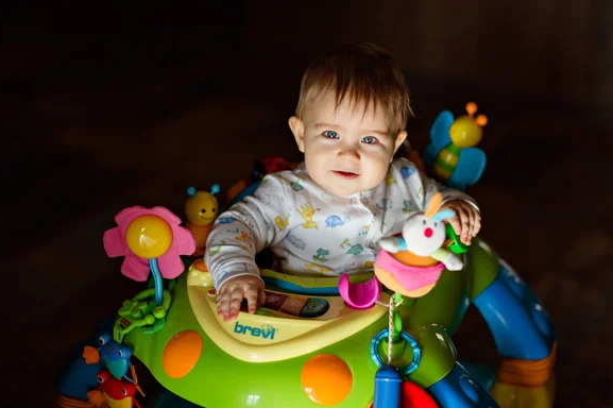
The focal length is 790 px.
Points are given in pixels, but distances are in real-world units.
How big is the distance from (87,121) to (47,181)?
1.21ft

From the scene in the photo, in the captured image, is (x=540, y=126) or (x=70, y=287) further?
(x=540, y=126)

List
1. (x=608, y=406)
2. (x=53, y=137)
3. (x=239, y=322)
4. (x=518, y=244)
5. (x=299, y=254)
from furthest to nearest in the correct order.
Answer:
(x=53, y=137) → (x=518, y=244) → (x=608, y=406) → (x=299, y=254) → (x=239, y=322)

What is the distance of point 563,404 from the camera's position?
1410mm

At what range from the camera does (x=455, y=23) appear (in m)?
3.00

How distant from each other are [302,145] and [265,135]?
48.0 inches

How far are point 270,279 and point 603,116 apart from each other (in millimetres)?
1852

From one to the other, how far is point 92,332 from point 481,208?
40.6 inches

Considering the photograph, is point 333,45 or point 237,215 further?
point 333,45

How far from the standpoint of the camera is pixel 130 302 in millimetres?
1030

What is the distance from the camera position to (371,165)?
1.10 m

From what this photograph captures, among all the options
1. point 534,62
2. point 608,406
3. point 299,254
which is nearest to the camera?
point 299,254

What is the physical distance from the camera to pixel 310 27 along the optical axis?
3066mm

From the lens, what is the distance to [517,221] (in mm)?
1995

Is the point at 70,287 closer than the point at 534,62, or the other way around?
the point at 70,287

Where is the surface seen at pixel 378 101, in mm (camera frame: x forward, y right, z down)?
(1080, 98, -140)

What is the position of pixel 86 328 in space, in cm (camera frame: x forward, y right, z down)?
(153, -43, 24)

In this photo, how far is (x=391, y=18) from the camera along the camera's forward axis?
3042 mm

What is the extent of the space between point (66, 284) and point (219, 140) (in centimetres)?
80

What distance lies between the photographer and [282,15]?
3105 mm

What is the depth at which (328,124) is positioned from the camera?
109 centimetres

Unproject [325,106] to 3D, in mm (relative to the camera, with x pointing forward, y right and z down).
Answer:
(1085, 26, -133)

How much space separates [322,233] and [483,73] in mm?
1834
